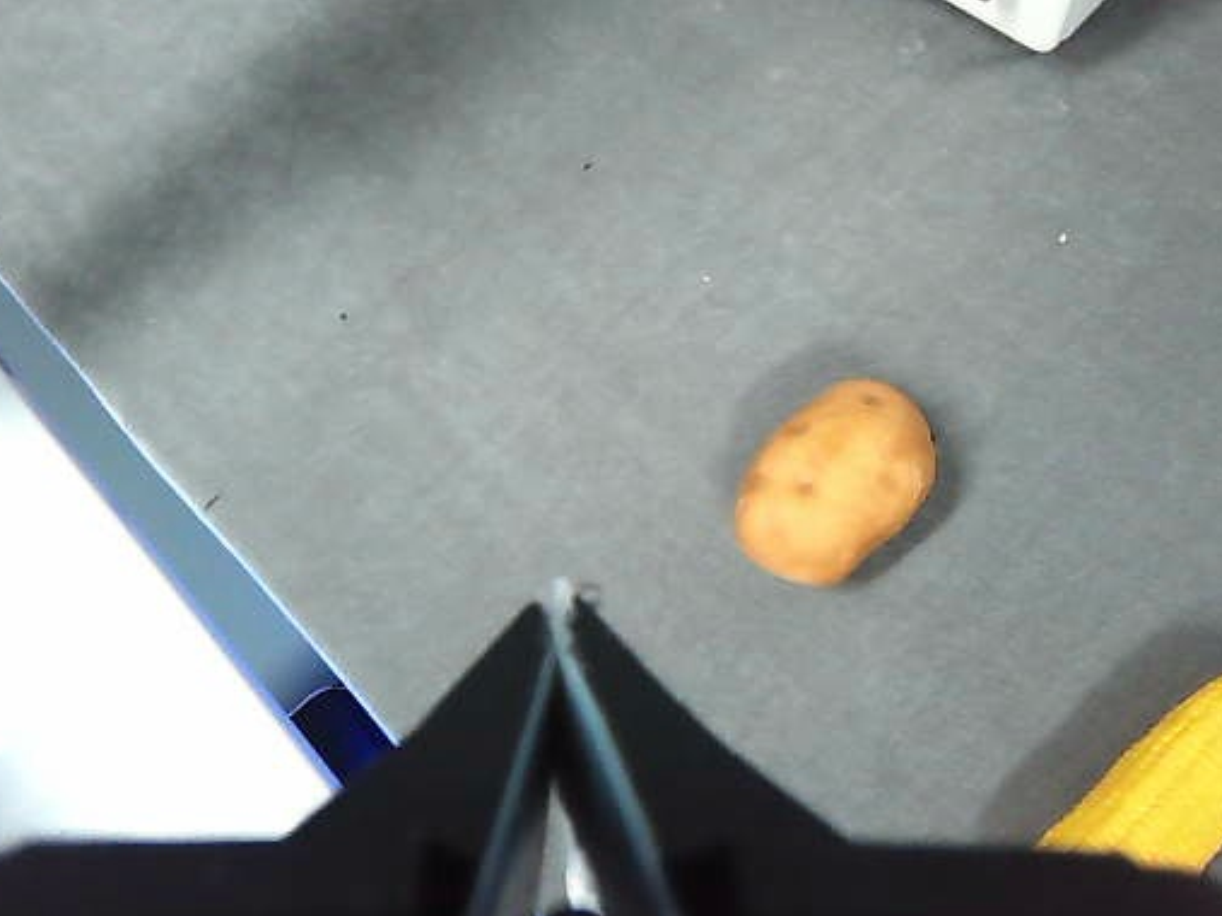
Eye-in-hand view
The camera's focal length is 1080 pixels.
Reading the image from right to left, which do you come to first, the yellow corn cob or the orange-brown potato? The yellow corn cob.
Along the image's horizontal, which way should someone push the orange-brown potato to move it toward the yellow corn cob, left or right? Right.
